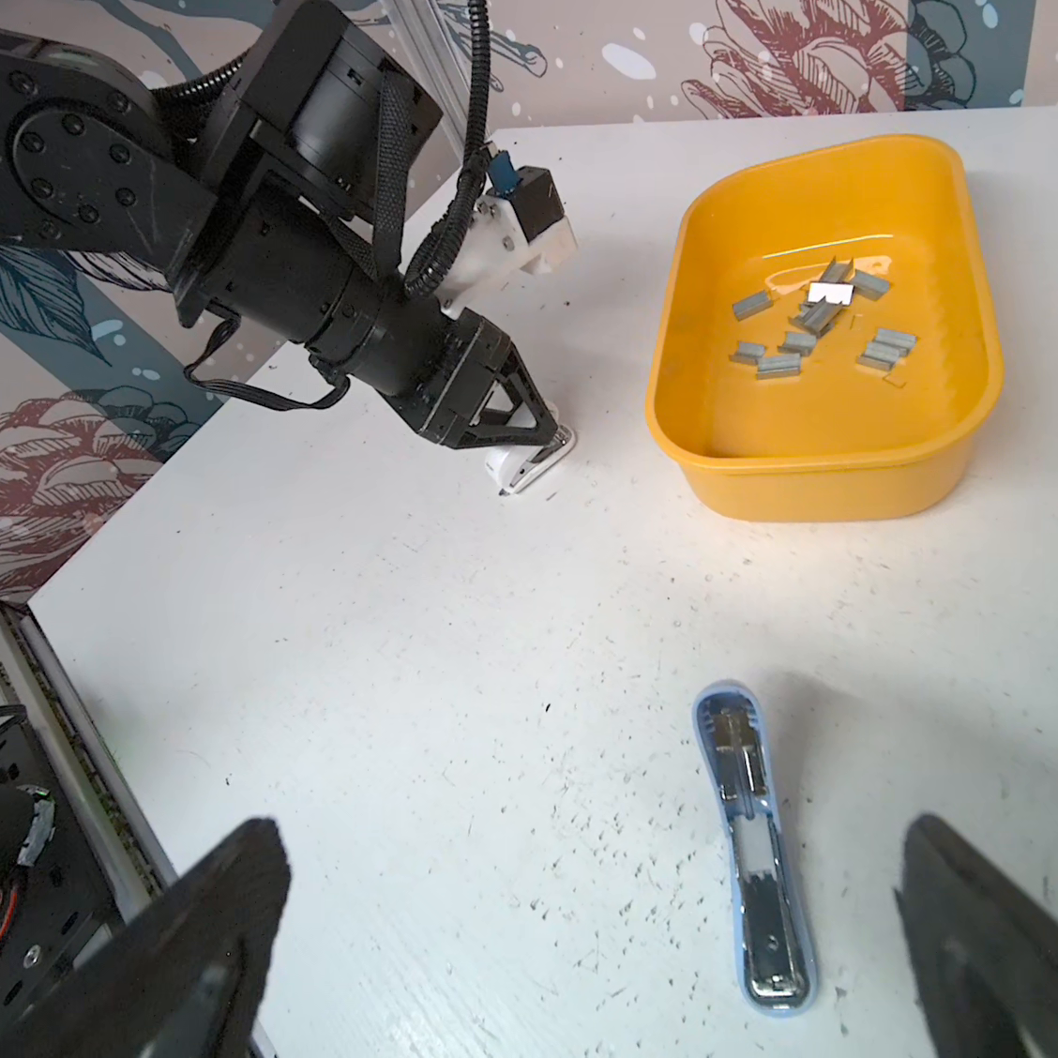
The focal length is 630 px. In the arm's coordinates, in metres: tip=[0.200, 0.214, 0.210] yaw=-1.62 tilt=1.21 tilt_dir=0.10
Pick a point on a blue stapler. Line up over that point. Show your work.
Blue stapler: pixel (757, 857)
Spot straight below the gripper: (775, 980)
Gap right in the picture ≈ 0.000 m
Gap up in the picture ≈ 0.039 m
Picture right, in the arm's axes = (cos(yaw), sin(yaw)) = (cos(-1.62), sin(-1.62)) = (-0.049, -0.999)
Picture up, in the arm's axes = (-sin(yaw), cos(yaw)) = (0.999, -0.049)
Move = gap right * picture right + gap up * picture up = 0.000 * (-0.049, -0.999) + 0.039 * (0.999, -0.049) = (0.039, -0.002) m
Goal = tip + move = (0.200, 0.214) + (0.039, -0.002) = (0.239, 0.212) m
Length of the move = sqrt(0.039^2 + (-0.002)^2) = 0.039 m
Lined up before the move (within 0.02 m)? 0.039 >= 0.02, so no
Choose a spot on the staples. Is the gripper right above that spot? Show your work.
Staples: pixel (816, 323)
Spot straight below the gripper: (775, 980)
Gap right in the picture ≈ 0.090 m
Gap up in the picture ≈ 0.317 m
Picture right, in the arm's axes = (cos(yaw), sin(yaw)) = (cos(-1.62), sin(-1.62)) = (-0.049, -0.999)
Picture up, in the arm's axes = (-sin(yaw), cos(yaw)) = (0.999, -0.049)
Move = gap right * picture right + gap up * picture up = 0.090 * (-0.049, -0.999) + 0.317 * (0.999, -0.049) = (0.312, -0.105) m
Goal = tip + move = (0.200, 0.214) + (0.312, -0.105) = (0.512, 0.109) m
Length of the move = sqrt(0.312^2 + (-0.105)^2) = 0.329 m
Lined up (within 0.02 m)? 0.329 >= 0.02, so no
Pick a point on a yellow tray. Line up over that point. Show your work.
Yellow tray: pixel (816, 489)
Spot straight below the gripper: (775, 980)
Gap right in the picture ≈ 0.059 m
Gap up in the picture ≈ 0.172 m
Picture right, in the arm's axes = (cos(yaw), sin(yaw)) = (cos(-1.62), sin(-1.62)) = (-0.049, -0.999)
Picture up, in the arm's axes = (-sin(yaw), cos(yaw)) = (0.999, -0.049)
Move = gap right * picture right + gap up * picture up = 0.059 * (-0.049, -0.999) + 0.172 * (0.999, -0.049) = (0.169, -0.067) m
Goal = tip + move = (0.200, 0.214) + (0.169, -0.067) = (0.369, 0.147) m
Length of the move = sqrt(0.169^2 + (-0.067)^2) = 0.182 m
Lined up before the move (within 0.02 m)? 0.182 >= 0.02, so no
